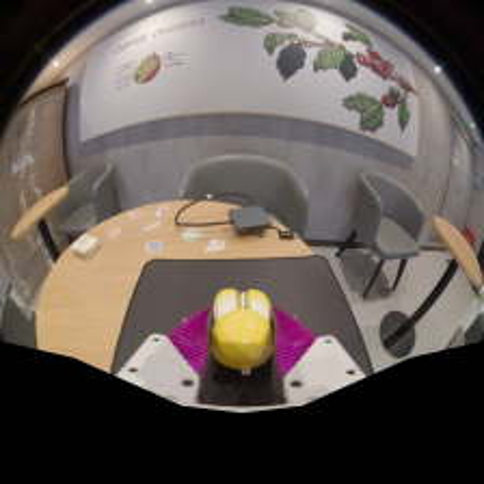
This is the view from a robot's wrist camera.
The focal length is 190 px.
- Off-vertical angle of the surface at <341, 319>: 89 deg
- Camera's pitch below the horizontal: 38 deg
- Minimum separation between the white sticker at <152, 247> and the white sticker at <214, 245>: 8.5 centimetres
